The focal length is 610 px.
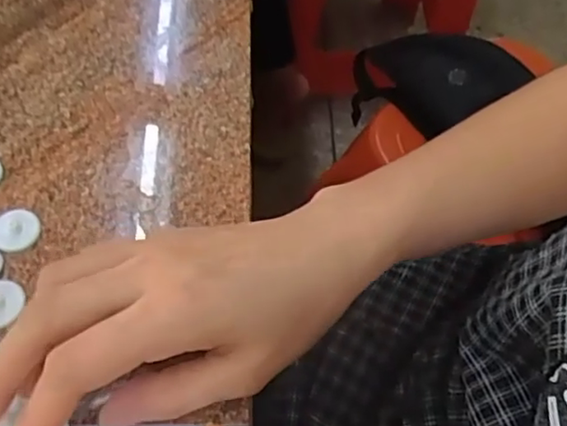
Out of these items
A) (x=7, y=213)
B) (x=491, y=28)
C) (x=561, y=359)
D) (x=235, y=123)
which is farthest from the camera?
(x=491, y=28)

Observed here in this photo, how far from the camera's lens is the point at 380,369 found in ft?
1.208

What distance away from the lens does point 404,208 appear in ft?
0.893

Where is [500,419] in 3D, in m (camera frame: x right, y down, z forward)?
(0.104, 0.099, 0.296)

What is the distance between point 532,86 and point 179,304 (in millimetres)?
254

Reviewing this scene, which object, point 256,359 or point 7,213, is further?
point 7,213

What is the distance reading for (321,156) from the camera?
1288 mm

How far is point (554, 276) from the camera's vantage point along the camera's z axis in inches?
9.89

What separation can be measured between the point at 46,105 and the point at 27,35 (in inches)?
2.25

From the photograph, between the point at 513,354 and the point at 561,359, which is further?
the point at 513,354

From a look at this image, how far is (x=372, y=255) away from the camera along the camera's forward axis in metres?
0.257

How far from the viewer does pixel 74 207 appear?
11.79 inches

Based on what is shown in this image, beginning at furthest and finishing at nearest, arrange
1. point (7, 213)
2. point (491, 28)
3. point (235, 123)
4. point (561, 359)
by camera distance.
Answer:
point (491, 28), point (235, 123), point (7, 213), point (561, 359)

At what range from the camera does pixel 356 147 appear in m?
0.727

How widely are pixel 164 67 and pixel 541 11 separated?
1538mm

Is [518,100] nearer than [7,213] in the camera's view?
No

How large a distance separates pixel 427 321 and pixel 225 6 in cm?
23.7

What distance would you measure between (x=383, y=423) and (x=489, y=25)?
4.674ft

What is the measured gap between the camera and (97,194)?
0.305 metres

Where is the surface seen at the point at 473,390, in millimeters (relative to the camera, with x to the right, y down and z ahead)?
(96, 89, 312)

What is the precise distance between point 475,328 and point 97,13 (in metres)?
0.285

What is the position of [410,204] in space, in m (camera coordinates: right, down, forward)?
(0.057, -0.004, 0.276)

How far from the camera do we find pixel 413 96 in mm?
660
